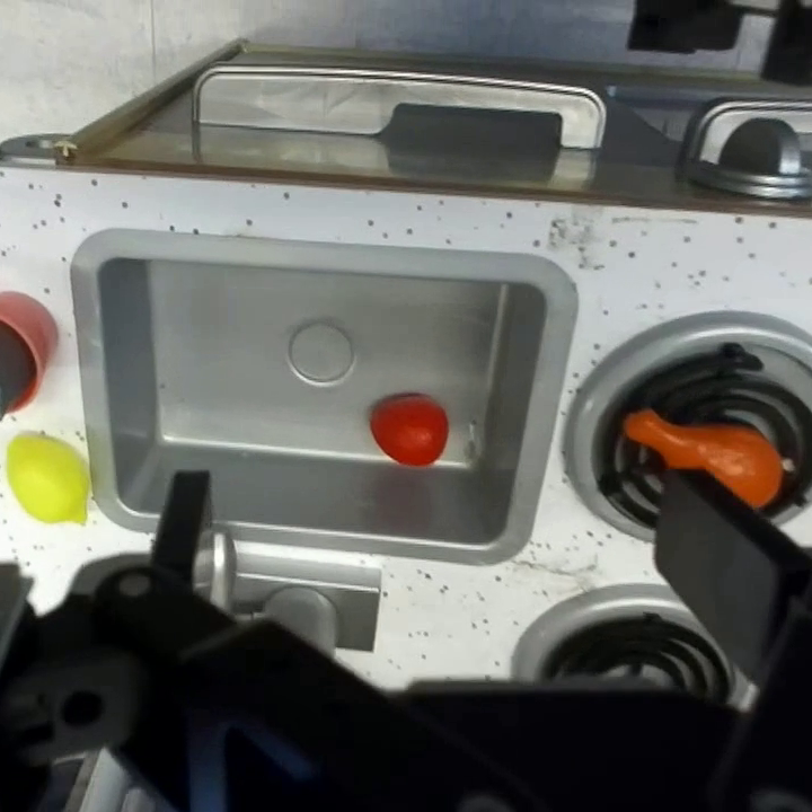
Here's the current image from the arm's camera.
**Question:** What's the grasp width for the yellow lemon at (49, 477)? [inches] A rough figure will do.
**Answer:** 2 inches

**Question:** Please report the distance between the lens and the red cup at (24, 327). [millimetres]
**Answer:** 418 millimetres

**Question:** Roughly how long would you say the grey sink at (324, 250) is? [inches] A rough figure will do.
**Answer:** 10 inches

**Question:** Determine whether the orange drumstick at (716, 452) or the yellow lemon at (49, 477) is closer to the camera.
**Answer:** the orange drumstick

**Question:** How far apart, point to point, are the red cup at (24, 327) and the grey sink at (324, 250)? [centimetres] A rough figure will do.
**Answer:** 16 centimetres

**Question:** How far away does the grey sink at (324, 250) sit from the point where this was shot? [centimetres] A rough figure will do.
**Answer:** 39 centimetres

